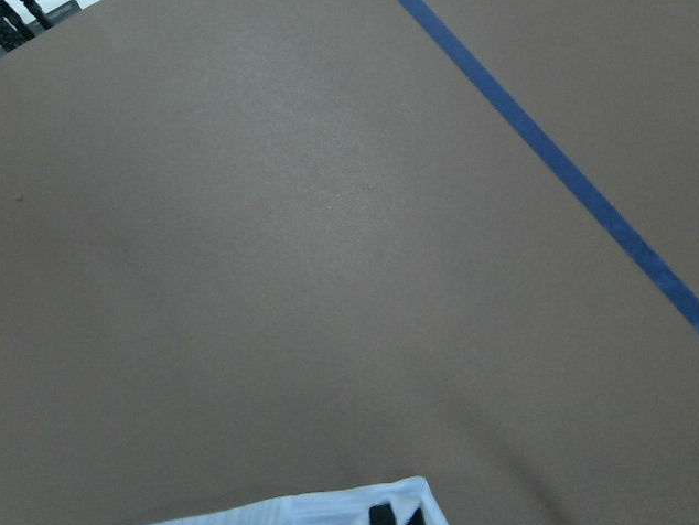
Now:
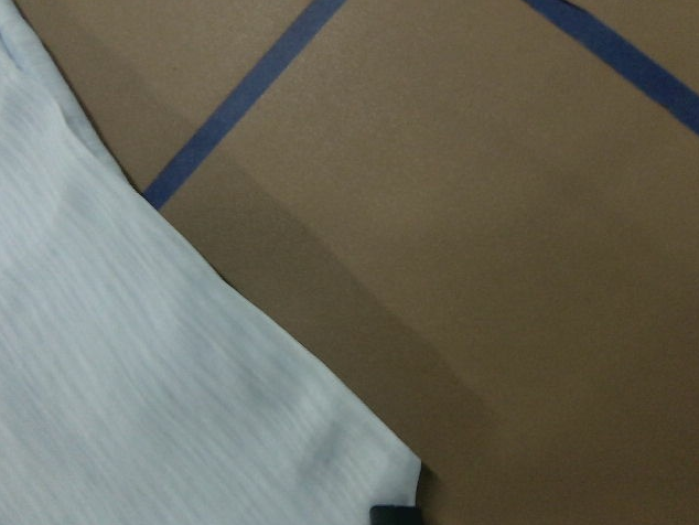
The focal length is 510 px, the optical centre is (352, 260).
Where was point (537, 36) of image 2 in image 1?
out of view
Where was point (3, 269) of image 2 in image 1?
out of view
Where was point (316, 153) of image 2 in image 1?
out of view
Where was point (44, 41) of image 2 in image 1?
out of view
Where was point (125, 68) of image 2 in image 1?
out of view
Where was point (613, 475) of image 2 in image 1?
out of view
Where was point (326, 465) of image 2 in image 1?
out of view
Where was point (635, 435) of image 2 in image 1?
out of view
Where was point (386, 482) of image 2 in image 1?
out of view
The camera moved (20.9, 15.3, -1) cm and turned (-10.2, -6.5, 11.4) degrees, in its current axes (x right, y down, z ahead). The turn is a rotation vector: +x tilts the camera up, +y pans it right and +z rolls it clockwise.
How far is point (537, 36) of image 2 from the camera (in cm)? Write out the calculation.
In image 1: out of view, so can't triangulate
Depth ≈ 17.2 cm
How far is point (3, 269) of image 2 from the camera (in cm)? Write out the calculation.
In image 1: out of view, so can't triangulate
Depth ≈ 19.7 cm
